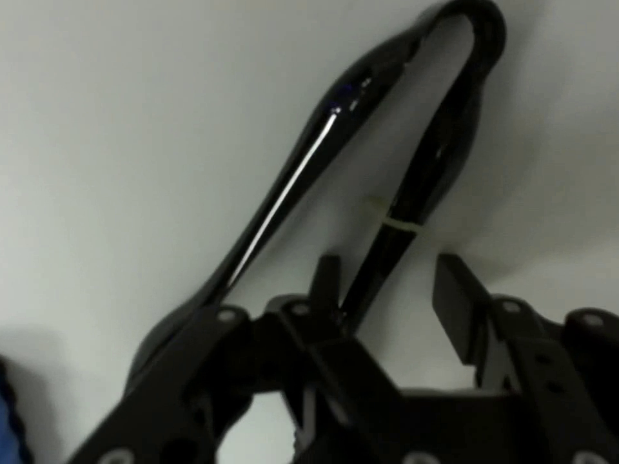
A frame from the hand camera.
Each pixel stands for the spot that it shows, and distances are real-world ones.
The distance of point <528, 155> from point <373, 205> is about 5 cm.
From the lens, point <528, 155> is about 15 cm away.
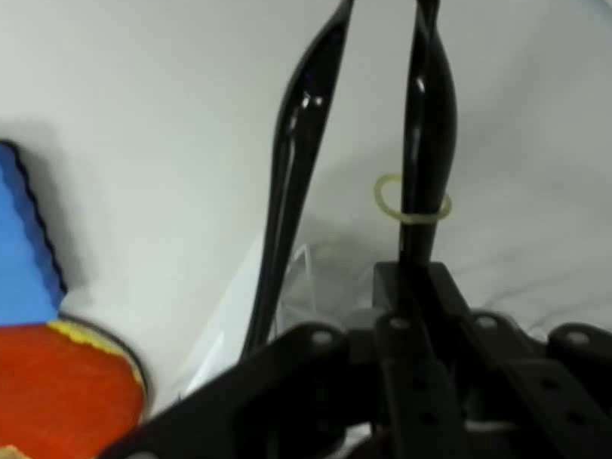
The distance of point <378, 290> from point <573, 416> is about 7 cm.
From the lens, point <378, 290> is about 16 cm away.
